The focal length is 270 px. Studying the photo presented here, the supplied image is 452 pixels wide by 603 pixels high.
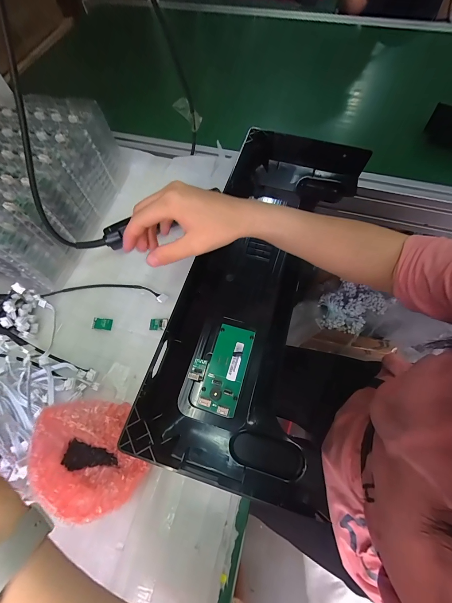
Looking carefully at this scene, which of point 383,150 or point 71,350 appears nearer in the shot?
point 71,350

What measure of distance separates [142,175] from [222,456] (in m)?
0.498

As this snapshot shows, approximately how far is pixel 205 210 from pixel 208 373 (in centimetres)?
19.4

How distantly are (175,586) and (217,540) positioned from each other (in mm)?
56

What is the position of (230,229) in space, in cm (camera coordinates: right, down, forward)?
(0.4, -7.4, 28.1)

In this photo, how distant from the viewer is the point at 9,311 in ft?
1.204

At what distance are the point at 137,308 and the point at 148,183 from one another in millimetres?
268

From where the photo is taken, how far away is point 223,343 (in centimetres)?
36.2

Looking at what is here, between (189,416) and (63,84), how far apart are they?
4.853ft

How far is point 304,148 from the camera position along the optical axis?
459 millimetres

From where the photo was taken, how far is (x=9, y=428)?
1.032 ft

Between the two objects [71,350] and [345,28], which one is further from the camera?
[345,28]

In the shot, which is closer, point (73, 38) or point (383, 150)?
point (383, 150)

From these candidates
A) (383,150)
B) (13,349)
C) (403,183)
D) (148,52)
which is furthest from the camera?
(148,52)

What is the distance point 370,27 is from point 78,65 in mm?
1060

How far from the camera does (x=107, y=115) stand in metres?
1.234

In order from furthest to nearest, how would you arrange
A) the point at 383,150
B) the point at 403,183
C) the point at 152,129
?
the point at 152,129
the point at 383,150
the point at 403,183

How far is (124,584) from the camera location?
0.265 m

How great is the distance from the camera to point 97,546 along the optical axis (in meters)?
0.277

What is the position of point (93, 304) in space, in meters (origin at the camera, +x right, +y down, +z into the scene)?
(-0.194, 0.005, 0.401)

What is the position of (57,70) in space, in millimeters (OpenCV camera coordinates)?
(-678, -932, 1105)

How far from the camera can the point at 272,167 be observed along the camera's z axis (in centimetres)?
48.9

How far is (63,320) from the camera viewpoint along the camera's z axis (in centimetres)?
39.4
